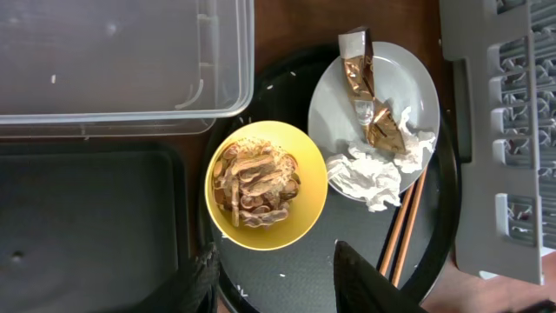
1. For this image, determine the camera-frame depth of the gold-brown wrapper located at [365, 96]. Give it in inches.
Looks like 11.9 inches.
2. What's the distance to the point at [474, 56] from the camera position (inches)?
Estimated at 14.6 inches.
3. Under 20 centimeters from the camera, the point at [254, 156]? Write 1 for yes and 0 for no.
0
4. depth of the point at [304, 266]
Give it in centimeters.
Depth: 32.9 centimeters.
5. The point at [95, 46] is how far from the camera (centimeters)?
The depth is 24.8 centimeters.
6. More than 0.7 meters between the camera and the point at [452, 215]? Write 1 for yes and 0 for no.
0
